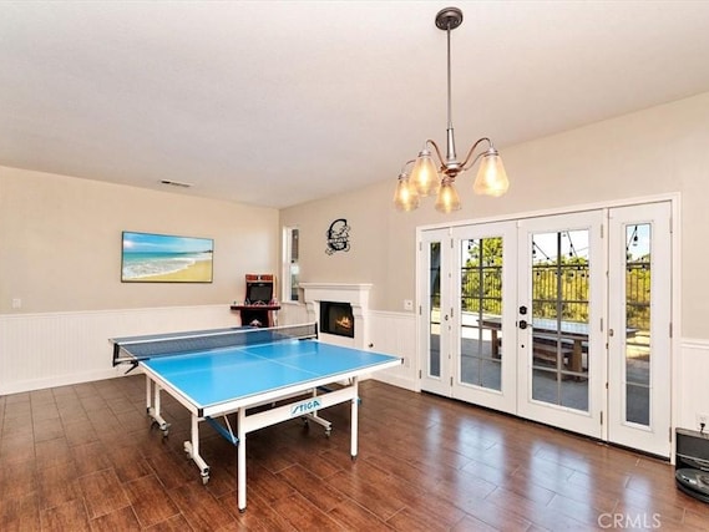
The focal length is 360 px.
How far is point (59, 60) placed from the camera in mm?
2274

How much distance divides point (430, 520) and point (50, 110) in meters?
4.05

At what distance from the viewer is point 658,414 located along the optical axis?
2.75 m

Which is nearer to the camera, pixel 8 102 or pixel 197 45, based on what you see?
pixel 197 45

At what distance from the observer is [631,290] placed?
9.58ft

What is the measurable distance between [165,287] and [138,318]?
0.57 m

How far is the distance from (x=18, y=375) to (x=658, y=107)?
7232 millimetres

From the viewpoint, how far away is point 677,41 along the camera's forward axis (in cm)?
197

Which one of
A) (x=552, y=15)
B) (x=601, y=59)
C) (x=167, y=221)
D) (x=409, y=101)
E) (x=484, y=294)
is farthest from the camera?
(x=167, y=221)

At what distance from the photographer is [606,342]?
9.97ft

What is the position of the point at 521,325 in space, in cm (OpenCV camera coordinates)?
(169, 60, 355)

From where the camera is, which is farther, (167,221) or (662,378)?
(167,221)

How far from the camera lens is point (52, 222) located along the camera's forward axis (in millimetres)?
4794

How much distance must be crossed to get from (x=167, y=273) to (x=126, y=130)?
9.29 feet

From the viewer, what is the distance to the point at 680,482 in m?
2.32

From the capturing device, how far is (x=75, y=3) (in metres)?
1.81

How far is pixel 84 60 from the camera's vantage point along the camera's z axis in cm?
227

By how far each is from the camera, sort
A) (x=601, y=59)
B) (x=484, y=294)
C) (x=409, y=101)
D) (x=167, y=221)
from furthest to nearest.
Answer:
(x=167, y=221) > (x=484, y=294) > (x=409, y=101) > (x=601, y=59)

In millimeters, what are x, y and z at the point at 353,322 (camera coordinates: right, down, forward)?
(-11, 845, 5382)

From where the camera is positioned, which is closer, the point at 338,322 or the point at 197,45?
the point at 197,45

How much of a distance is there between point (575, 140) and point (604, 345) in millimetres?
1854

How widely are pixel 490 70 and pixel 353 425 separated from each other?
270cm

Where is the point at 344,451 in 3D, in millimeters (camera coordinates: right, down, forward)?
(-77, 1519, 2932)
